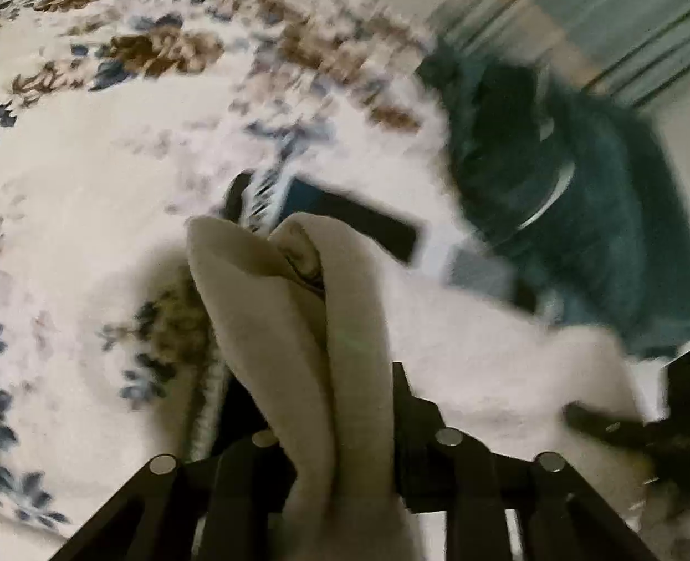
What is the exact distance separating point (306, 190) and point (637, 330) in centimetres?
68.0

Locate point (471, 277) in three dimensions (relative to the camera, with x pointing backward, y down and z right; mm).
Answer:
(-211, -2, 82)

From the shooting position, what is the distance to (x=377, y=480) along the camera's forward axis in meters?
0.074

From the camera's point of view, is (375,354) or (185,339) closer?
(375,354)

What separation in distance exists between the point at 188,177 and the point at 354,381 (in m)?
0.244

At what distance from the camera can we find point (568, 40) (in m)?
0.743

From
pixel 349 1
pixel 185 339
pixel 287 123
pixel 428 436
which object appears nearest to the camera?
pixel 428 436

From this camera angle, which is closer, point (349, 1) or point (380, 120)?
point (380, 120)

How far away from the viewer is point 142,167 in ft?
0.777

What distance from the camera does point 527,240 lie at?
423mm

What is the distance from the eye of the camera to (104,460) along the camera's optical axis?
0.503 feet

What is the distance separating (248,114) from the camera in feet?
1.027

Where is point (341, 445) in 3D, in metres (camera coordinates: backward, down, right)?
(-0.079, 0.041, -0.001)

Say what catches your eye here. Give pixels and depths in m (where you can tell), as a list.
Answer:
- floral bedspread (45, 185)
- cream-white small garment (294, 340): 0.096 m

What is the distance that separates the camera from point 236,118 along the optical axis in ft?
0.999

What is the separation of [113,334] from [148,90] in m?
0.241

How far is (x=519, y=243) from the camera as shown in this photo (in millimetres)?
428

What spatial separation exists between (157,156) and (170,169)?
0.019 m
